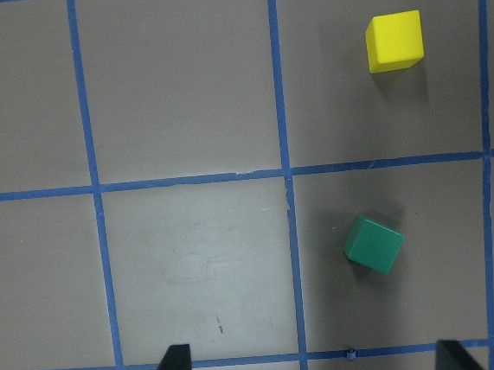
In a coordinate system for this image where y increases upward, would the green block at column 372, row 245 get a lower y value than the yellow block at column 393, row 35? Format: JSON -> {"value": "yes"}
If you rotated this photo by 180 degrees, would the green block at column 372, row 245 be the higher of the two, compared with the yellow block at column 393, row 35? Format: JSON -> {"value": "yes"}
